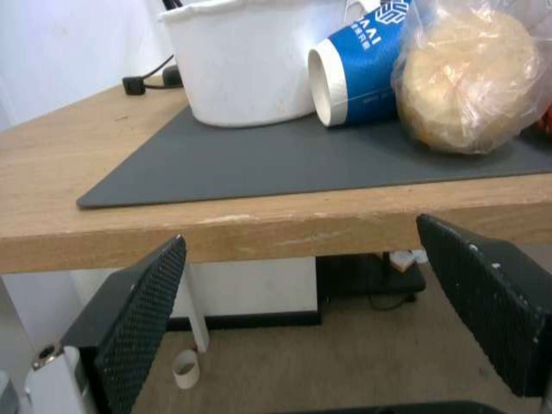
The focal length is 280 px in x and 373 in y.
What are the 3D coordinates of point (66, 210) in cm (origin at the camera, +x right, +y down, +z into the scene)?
(-15.2, -0.1, 20.4)

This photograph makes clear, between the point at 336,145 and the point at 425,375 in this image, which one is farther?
the point at 425,375

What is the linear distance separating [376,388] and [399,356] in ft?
0.457

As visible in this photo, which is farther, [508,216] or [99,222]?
[99,222]

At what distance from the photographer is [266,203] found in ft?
0.590

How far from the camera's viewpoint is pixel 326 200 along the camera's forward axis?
174 millimetres

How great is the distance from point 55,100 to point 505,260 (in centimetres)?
103.8

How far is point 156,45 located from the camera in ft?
2.447

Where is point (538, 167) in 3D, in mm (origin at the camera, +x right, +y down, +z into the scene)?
(162, -20, 173)

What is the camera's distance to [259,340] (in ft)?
3.469

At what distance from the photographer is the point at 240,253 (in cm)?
17.4

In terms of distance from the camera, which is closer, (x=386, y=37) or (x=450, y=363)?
(x=386, y=37)

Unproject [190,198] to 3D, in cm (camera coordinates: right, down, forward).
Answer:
(-5.8, -0.7, 19.3)

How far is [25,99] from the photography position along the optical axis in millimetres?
809

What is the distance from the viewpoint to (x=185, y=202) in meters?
0.193

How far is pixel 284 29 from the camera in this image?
254mm

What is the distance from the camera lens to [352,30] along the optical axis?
0.245m

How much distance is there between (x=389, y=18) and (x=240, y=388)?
0.917 m

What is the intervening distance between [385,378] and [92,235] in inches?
37.79

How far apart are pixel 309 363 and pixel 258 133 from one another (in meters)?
0.841

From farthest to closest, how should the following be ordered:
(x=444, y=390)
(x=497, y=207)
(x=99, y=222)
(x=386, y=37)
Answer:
1. (x=444, y=390)
2. (x=386, y=37)
3. (x=99, y=222)
4. (x=497, y=207)

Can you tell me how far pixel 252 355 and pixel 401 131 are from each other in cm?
91.1

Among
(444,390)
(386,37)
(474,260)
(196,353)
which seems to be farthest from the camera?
(196,353)
